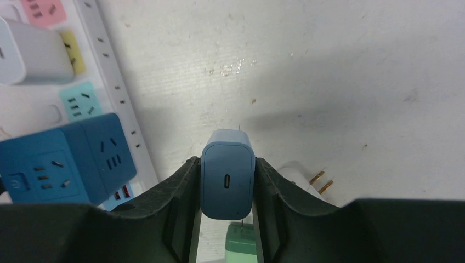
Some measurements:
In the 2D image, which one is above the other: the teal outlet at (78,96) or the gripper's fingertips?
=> the teal outlet at (78,96)
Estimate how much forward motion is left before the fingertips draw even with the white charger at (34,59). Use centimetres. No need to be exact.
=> around 6 centimetres
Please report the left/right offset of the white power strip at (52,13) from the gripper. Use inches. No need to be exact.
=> 6 inches left
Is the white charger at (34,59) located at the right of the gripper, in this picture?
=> no
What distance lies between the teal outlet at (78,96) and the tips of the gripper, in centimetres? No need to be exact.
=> around 15 centimetres
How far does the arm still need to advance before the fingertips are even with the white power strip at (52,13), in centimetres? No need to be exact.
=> around 12 centimetres
